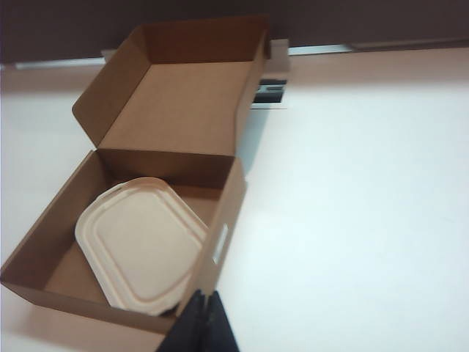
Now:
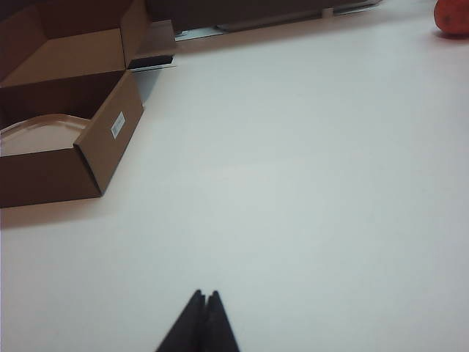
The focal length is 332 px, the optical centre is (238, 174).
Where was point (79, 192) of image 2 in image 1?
hidden
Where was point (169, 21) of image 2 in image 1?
[286, 41]
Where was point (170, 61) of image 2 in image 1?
[280, 99]
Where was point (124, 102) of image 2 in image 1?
[229, 208]
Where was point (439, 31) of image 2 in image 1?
out of view
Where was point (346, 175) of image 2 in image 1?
out of view
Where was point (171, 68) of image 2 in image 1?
[281, 111]
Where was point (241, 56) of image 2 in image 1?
[371, 107]
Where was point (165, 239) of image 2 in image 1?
out of view
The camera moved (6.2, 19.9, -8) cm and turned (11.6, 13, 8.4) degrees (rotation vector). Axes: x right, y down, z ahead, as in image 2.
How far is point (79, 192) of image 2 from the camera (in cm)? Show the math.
Match in image 1: hidden, so can't triangulate
Estimated depth ≈ 33.0 cm
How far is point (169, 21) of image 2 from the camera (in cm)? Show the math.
Match in image 1: (286, 41)
Lens distortion: small
Without the rotation = (286, 41) rotated by (-11.6, -13, -8.4) degrees = (196, 114)
Shift in y = 114 − 21 = 93 px
Pixels from centre = 114 − 174 = -60 px
Depth = (focal length × move down − pixels from centre × move ahead) ÷ shift = (332 × 19.9 − (-60) × (-8)) ÷ 93 = (6606.8 − 480) ÷ 93 = 6126.8 ÷ 93 = 65.9 cm
